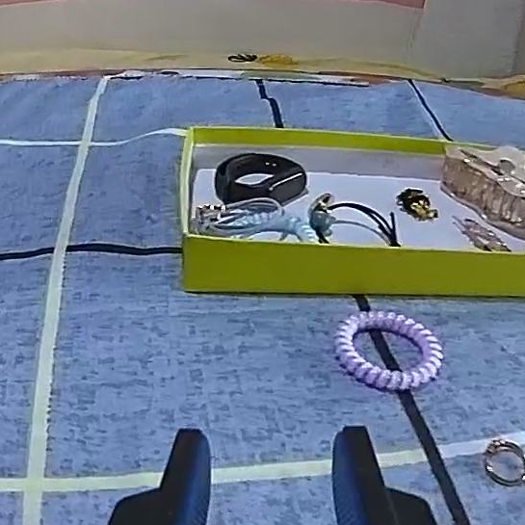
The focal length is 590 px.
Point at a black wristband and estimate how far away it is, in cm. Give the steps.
Position in the image: (278, 180)
Edges: (215, 178), (305, 178)
Size in the image = 305 - 215 = 90 px
Real size ≈ 6.1 cm
Depth = focal length · real size / size in the image = 590 · 6.1 / 90 = 40.0 cm
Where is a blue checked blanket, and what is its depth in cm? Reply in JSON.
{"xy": [6, 371], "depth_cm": 25.1}
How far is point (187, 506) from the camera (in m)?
0.094
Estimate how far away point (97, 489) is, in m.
0.211
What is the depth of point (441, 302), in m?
0.322
